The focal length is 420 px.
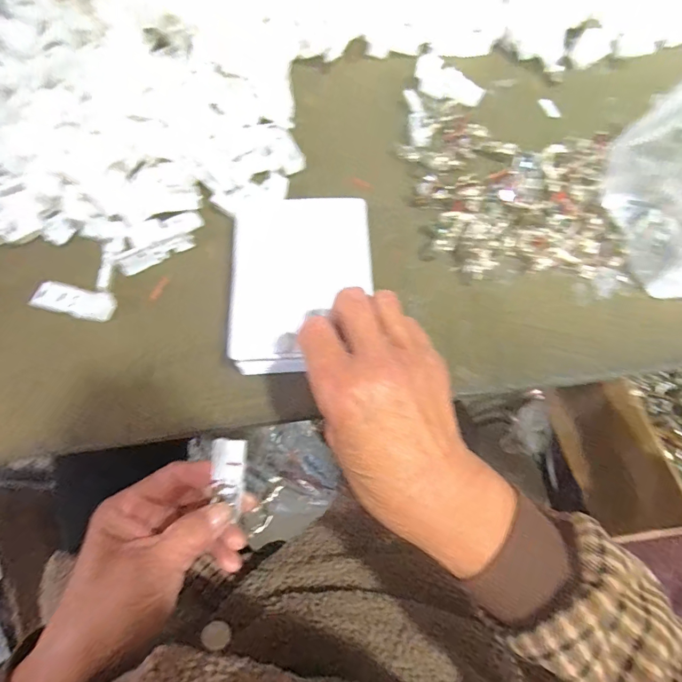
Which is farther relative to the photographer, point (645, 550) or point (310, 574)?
point (645, 550)

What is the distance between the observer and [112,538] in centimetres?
24.6

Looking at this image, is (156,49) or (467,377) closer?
(467,377)

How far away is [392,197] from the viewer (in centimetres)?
36.3

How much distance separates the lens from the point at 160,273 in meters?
0.329

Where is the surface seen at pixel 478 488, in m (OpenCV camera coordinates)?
(0.071, 0.076, 0.218)

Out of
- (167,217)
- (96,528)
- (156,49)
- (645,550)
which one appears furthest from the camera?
(645,550)

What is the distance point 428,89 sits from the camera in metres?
0.386

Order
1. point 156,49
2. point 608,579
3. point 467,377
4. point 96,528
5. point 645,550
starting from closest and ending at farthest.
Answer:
point 608,579, point 96,528, point 467,377, point 156,49, point 645,550

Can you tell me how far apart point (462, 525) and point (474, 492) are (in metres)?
0.017

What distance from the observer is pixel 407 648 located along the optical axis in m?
0.307

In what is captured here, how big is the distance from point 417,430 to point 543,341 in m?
0.158

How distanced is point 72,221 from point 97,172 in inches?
1.74

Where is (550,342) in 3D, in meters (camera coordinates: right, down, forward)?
(0.156, 0.001, 0.314)

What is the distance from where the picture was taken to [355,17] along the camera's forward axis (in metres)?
0.396

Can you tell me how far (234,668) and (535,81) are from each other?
0.511m

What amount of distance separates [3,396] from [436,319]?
0.317 m

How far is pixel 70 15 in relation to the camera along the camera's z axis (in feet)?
1.168

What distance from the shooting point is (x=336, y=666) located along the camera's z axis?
11.62 inches

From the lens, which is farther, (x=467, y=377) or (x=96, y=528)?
(x=467, y=377)

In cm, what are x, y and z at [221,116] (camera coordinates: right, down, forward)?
(-10.3, -19.3, 36.2)

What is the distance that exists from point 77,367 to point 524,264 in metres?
0.342

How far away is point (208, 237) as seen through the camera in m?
0.334
